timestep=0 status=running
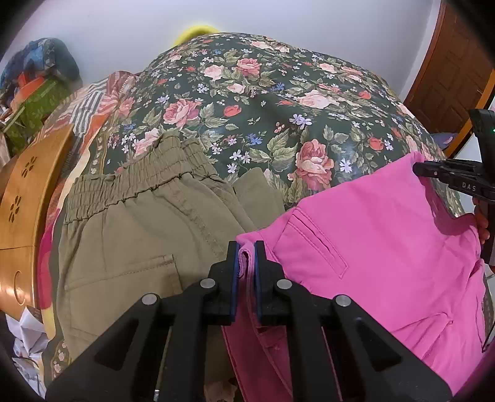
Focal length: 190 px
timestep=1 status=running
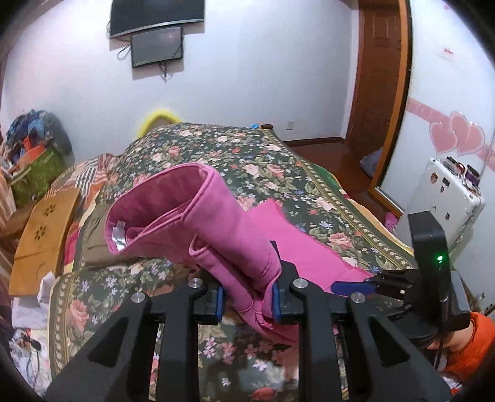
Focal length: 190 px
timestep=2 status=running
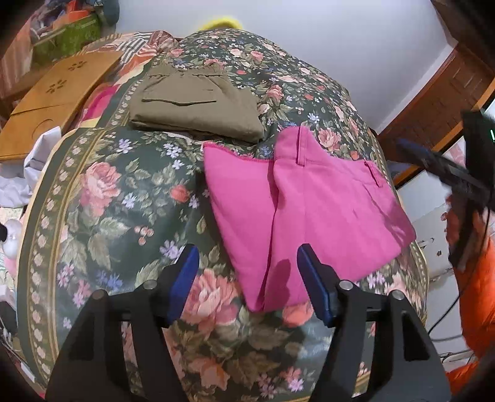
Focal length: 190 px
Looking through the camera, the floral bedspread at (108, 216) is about 5.7 inches away.
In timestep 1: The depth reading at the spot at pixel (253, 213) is 14.4 inches.
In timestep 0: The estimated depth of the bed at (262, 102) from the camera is 9.7 inches.
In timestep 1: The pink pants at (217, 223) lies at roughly 3.0 inches from the camera.
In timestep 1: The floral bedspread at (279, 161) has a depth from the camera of 21.8 inches.
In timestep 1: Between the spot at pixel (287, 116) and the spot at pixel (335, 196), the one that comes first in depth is the spot at pixel (335, 196).
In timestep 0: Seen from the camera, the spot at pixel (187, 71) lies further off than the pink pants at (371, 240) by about 6.6 inches.
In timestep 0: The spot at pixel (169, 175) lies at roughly 5.8 inches from the camera.
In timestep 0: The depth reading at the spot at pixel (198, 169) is 6.3 inches.
